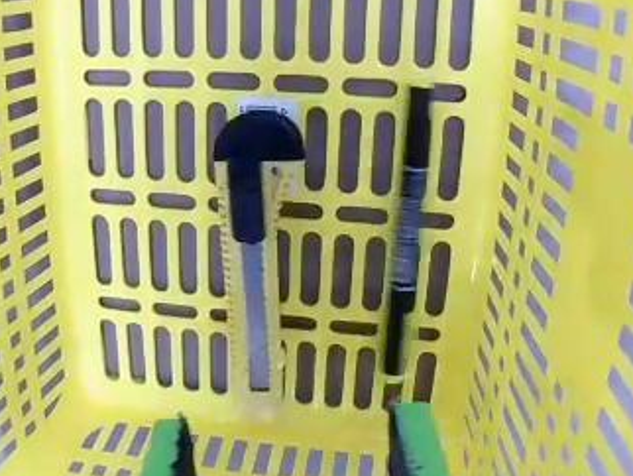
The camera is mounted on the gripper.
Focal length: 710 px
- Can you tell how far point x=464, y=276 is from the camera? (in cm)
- 30.5cm
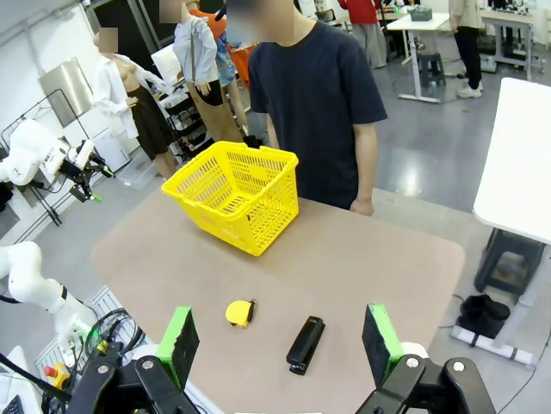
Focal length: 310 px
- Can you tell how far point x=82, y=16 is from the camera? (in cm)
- 301.5cm
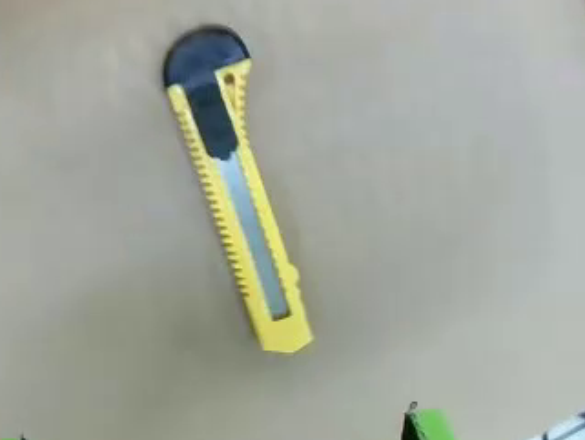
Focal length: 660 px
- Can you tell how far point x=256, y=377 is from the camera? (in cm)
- 30.6cm
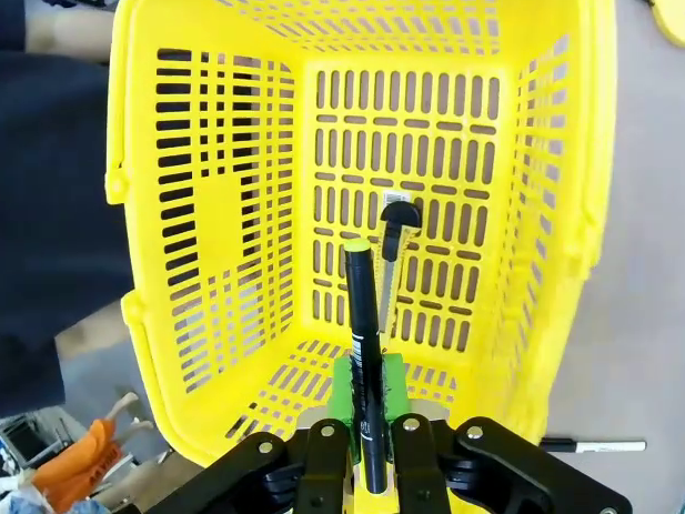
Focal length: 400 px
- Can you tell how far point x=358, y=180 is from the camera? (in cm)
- 36.4cm
